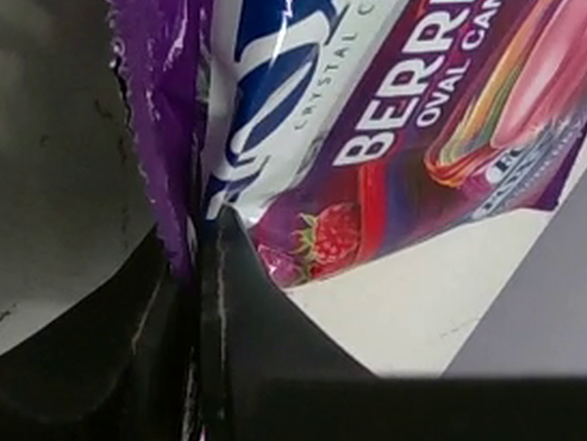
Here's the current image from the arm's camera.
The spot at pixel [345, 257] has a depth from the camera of 161 mm.
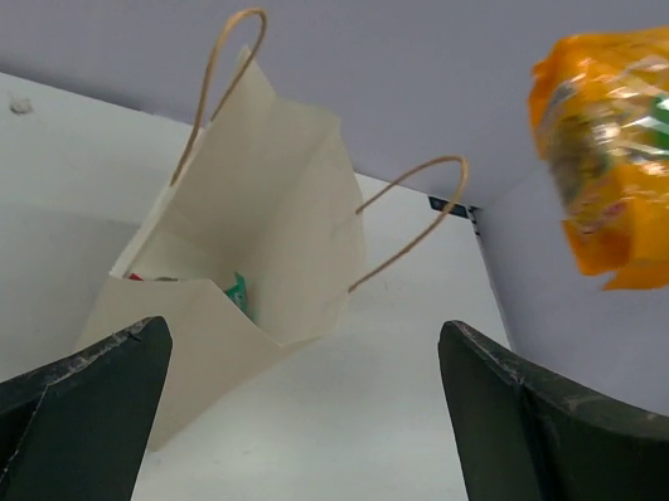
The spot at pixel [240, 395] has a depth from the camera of 596 mm.
